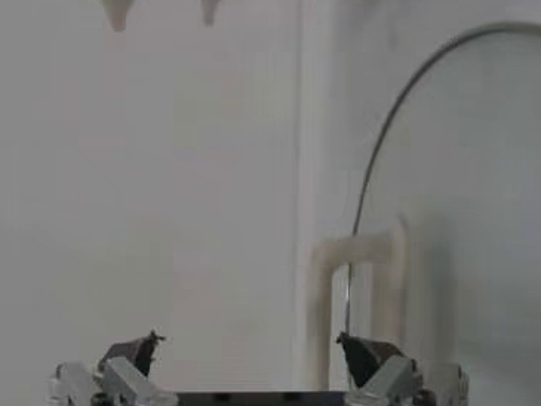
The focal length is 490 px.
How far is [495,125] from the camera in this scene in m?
0.243

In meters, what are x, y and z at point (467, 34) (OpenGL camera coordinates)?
(0.102, 0.087, -0.273)

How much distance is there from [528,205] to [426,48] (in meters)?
0.138

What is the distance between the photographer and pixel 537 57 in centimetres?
22.0

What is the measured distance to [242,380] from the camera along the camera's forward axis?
57.7 centimetres

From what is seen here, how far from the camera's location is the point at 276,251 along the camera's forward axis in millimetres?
608

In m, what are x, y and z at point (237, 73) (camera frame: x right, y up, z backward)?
(-0.043, 0.163, -0.632)

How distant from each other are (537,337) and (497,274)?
3.6cm

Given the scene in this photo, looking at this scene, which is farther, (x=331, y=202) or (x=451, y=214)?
(x=331, y=202)

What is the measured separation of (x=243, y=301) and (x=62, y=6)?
0.431 metres

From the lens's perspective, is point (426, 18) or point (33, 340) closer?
point (426, 18)

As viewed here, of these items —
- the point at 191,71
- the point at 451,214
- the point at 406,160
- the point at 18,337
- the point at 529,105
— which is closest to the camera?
the point at 529,105

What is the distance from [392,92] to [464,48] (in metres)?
0.093

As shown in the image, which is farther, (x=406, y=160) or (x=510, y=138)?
(x=406, y=160)

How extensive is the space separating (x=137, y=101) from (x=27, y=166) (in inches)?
6.01

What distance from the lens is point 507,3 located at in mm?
244

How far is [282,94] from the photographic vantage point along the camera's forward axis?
641 millimetres

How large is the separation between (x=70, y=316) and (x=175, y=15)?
397mm

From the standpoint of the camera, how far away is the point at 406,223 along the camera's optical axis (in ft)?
1.080

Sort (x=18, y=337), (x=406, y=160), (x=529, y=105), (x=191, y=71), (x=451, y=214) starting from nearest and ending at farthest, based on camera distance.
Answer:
(x=529, y=105) < (x=451, y=214) < (x=406, y=160) < (x=18, y=337) < (x=191, y=71)

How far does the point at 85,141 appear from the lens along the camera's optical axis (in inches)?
22.59

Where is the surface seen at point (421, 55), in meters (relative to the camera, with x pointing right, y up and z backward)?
(0.093, 0.092, -0.324)

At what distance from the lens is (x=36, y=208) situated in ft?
1.786
